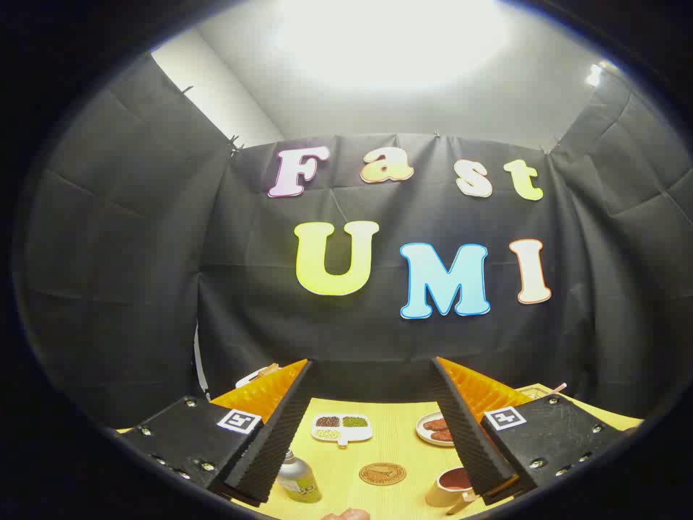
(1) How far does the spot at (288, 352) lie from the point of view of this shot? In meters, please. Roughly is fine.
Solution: It's about 0.77 meters away.
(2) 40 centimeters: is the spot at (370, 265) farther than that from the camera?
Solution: yep
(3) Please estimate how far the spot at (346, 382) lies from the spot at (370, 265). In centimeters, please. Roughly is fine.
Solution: They're about 48 centimeters apart.
